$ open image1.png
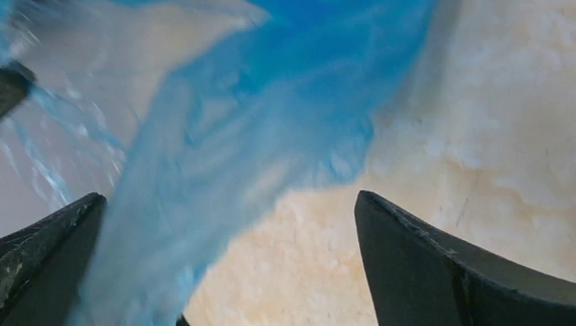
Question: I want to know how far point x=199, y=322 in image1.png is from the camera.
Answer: ~45.8 cm

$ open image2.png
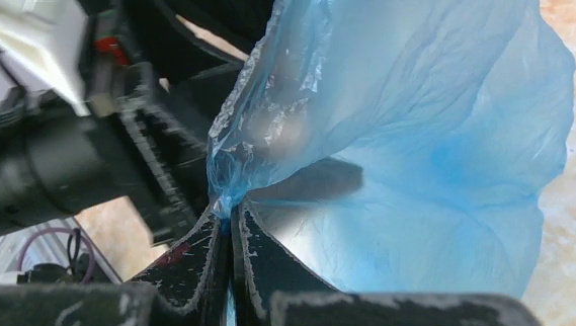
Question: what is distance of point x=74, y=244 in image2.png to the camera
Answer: ~65.8 cm

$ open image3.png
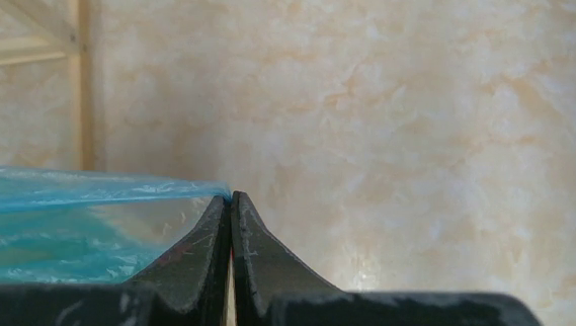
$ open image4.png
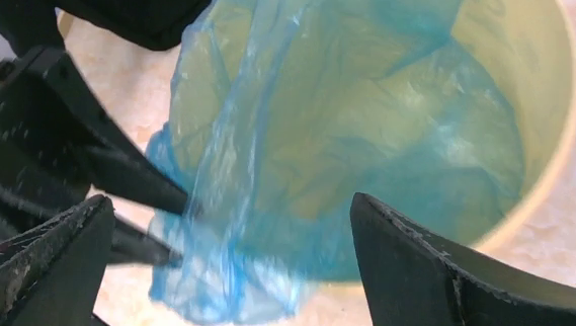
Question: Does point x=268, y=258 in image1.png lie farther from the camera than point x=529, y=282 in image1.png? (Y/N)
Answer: Y

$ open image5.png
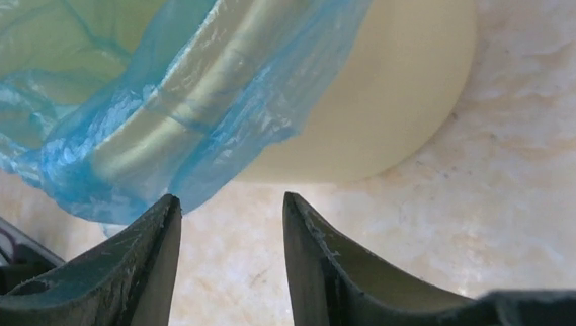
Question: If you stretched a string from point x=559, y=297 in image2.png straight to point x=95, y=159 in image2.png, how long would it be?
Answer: ~38.0 cm

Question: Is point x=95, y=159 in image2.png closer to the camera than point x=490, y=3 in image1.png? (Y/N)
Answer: Y

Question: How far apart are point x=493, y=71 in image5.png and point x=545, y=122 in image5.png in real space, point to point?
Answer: ~4.7 cm

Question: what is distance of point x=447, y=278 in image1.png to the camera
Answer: ~9.0 cm

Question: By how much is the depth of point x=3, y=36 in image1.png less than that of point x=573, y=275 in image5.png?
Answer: 13.0 cm

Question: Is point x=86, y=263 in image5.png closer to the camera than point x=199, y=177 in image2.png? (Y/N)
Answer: Y

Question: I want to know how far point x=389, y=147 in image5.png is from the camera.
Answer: ~30.2 cm

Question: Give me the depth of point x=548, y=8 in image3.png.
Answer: ~44.6 cm

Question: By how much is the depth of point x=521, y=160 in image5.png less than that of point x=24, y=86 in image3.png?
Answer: 12.9 cm

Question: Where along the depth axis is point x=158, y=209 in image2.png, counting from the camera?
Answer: ~18.0 cm

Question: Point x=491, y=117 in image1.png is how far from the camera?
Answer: ~22.4 cm

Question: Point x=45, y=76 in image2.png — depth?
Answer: ~14.3 cm

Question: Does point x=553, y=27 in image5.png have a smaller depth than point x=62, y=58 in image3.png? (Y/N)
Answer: Y

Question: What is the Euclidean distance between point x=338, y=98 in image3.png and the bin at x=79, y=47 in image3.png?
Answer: ~25.8 cm

